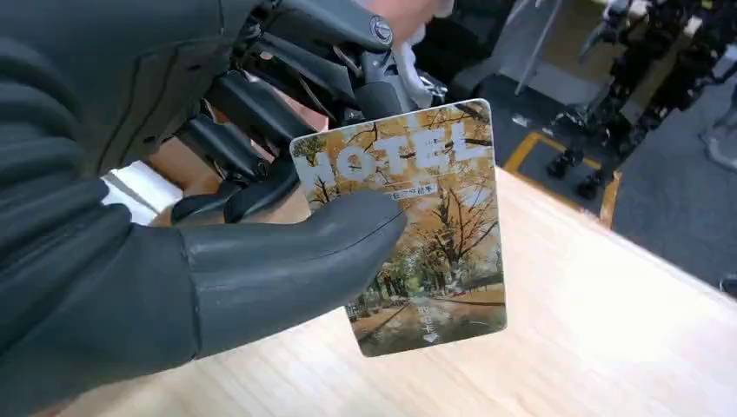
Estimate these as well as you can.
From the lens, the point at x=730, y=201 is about 2.29 m away.
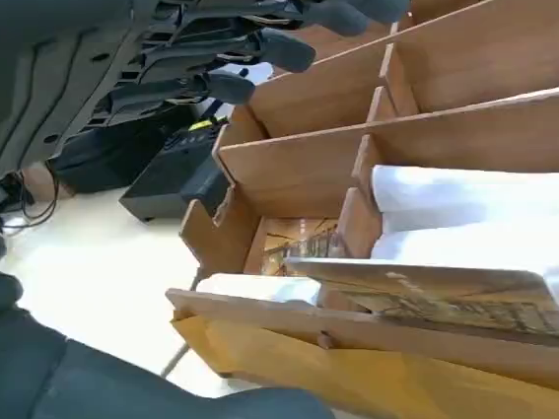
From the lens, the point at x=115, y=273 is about 0.46 m away.
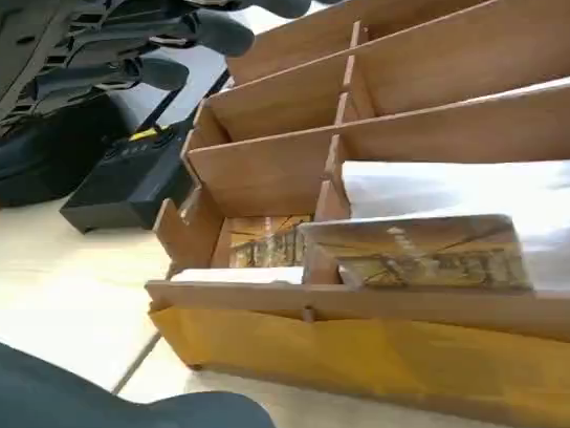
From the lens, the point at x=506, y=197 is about 0.18 m away.
